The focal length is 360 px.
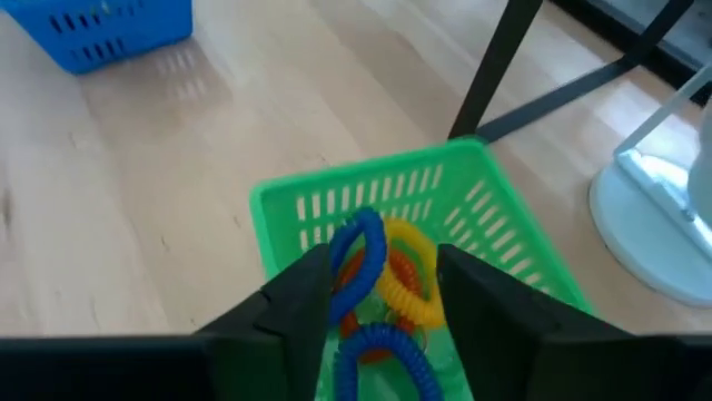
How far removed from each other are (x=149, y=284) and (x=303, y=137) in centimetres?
12.4

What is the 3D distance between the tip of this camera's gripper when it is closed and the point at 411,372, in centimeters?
6.6

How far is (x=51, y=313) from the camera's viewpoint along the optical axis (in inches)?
6.55

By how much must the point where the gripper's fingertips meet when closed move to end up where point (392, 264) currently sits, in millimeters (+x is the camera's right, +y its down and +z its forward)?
(8, 14, 70)

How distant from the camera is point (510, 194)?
0.162 meters

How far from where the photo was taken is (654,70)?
0.325 metres

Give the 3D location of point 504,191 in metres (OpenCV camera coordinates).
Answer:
(0.068, -0.003, 0.164)

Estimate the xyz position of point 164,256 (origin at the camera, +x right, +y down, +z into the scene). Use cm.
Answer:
(-9.9, 3.0, 18.7)

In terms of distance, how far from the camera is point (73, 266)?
17.9 cm

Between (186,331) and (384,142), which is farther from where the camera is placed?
(384,142)

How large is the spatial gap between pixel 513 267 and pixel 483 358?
0.323 feet

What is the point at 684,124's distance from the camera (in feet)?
0.960

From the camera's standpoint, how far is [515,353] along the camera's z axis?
6.6 cm

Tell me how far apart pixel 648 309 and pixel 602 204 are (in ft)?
0.213

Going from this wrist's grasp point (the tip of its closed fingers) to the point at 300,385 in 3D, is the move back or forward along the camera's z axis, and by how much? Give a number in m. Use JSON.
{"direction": "back", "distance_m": 0.039}

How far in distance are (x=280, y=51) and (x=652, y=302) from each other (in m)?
0.298

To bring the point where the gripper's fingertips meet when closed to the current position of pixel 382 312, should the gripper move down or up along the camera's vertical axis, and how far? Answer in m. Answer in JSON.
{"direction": "down", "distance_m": 0.036}

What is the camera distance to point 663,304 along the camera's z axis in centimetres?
20.6

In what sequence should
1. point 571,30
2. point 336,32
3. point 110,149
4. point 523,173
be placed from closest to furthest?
point 110,149, point 523,173, point 336,32, point 571,30

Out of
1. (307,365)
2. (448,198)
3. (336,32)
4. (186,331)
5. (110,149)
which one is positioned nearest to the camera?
(307,365)

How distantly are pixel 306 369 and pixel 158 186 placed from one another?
0.575 feet

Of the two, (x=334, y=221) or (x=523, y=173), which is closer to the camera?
(x=334, y=221)

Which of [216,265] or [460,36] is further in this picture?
[460,36]

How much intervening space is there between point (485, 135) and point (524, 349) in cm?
21.7

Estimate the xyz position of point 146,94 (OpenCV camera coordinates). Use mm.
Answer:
(-141, -71, 244)

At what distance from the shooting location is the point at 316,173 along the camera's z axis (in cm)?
15.6

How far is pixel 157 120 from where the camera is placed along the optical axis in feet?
0.765
